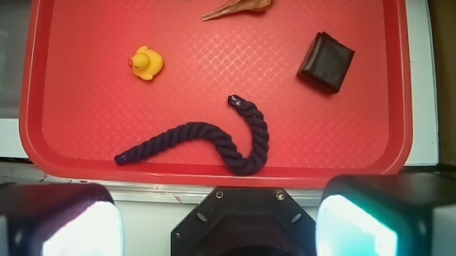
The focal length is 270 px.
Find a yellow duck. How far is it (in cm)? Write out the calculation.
Position in the image: (146, 62)
Edges: (136, 74), (156, 52)
Span in the image = sqrt((156 - 136)^2 + (74 - 52)^2) = 30 px
Real span: about 3.1 cm
Depth = focal length * real span / span in the image = 270 * 3.1 / 30 = 27.9 cm
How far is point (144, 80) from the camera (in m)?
0.30
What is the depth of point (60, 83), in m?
0.30
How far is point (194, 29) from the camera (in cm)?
30.3
